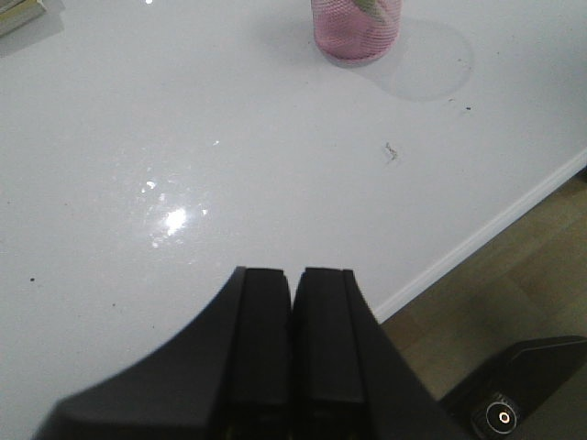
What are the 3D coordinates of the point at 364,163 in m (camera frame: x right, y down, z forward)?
(0.058, -0.031, 0.372)

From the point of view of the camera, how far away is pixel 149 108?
430 millimetres

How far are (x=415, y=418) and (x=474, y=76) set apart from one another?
0.381m

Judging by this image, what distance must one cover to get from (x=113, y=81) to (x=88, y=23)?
93 mm

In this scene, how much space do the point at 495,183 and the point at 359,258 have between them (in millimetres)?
120

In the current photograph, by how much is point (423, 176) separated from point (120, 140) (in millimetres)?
271

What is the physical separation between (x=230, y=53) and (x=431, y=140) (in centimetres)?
21.2

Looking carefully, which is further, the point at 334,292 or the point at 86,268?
the point at 86,268

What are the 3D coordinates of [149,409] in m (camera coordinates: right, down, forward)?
(-0.020, 0.028, 0.062)

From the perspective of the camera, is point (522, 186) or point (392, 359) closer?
point (392, 359)

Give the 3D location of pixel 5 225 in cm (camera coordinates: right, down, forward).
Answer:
(-24.8, 2.1, 39.4)

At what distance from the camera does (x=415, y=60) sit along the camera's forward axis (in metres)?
0.409

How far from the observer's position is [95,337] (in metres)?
0.341

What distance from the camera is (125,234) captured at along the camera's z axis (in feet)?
1.230

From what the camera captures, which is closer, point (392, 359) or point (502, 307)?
point (392, 359)

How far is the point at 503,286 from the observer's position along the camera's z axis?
97.4 cm

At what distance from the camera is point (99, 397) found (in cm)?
6.5

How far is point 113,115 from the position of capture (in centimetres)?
43.2

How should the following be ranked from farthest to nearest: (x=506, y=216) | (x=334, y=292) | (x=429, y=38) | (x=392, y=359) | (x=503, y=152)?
(x=429, y=38), (x=503, y=152), (x=506, y=216), (x=334, y=292), (x=392, y=359)

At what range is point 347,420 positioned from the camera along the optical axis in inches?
2.79

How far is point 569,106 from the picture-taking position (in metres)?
0.368

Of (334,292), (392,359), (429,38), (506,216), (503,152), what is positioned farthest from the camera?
(429,38)

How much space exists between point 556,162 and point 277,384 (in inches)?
13.66
